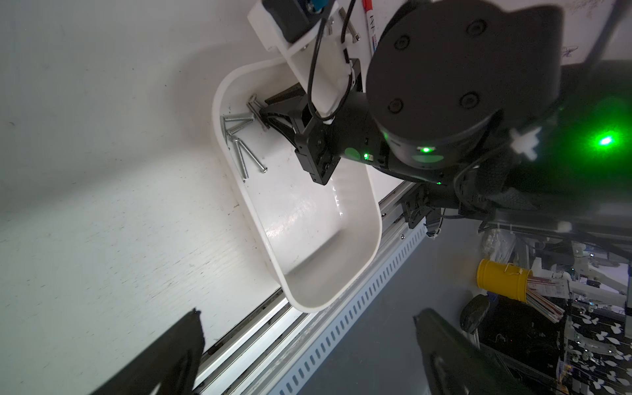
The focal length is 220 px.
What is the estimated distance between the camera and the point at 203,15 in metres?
0.22

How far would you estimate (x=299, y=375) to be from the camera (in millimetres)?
304

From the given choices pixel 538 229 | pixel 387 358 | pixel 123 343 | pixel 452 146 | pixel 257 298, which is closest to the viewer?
pixel 452 146

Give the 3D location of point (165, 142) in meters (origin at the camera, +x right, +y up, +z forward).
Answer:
(-0.138, 0.046, 0.207)

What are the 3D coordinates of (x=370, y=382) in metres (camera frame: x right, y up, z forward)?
(0.104, -0.313, 0.394)

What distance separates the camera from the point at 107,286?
18.8 centimetres

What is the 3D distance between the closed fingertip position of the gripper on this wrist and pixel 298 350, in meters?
0.26

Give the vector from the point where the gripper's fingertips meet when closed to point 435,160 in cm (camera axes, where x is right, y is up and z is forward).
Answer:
(6.2, 6.7, 1.7)

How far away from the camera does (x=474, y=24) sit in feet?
0.30

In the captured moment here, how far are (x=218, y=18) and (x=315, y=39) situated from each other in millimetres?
147

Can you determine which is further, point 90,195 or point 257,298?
point 257,298

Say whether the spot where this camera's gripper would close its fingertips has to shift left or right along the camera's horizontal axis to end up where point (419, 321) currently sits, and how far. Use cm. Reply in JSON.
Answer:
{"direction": "right", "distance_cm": 4.5}

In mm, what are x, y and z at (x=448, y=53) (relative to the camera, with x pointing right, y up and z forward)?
(59, 57, 96)

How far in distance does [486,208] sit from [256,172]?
0.706ft

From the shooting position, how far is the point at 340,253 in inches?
12.01

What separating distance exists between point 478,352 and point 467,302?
0.75m

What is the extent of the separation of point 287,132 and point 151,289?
197 mm

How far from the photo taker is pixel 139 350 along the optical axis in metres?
0.20

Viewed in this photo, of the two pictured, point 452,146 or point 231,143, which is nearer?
point 452,146

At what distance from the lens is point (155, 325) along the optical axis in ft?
0.69

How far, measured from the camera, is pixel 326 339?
0.33 metres

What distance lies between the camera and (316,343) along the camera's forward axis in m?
0.32

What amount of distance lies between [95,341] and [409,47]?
30.0 cm

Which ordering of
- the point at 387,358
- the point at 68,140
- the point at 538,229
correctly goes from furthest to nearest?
1. the point at 387,358
2. the point at 68,140
3. the point at 538,229

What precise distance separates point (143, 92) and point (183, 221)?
114 millimetres

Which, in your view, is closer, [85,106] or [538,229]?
[538,229]

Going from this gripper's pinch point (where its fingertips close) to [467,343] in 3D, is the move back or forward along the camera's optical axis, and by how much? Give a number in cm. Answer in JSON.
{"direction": "back", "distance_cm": 2.4}
